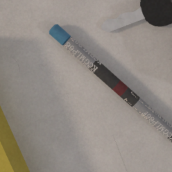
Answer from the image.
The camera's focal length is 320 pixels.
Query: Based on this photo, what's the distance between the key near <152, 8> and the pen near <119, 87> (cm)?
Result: 5.6 centimeters.
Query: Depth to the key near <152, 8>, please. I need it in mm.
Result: 208 millimeters.
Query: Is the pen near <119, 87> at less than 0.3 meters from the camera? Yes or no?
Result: Yes.
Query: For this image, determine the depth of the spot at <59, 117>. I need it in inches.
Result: 9.0 inches.
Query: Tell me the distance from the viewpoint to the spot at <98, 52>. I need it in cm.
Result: 21.9 centimeters.
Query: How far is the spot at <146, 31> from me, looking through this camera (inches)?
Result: 8.4 inches.
